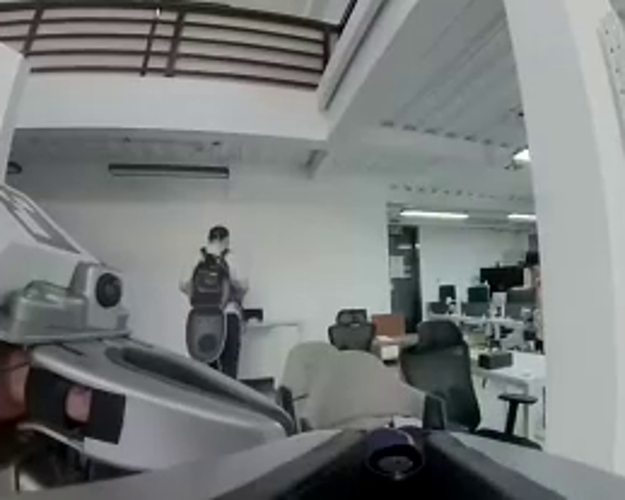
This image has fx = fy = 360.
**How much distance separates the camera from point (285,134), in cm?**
312.7

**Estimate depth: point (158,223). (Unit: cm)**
397.4

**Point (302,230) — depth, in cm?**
428.8

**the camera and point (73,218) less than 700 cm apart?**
yes

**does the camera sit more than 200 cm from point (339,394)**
no

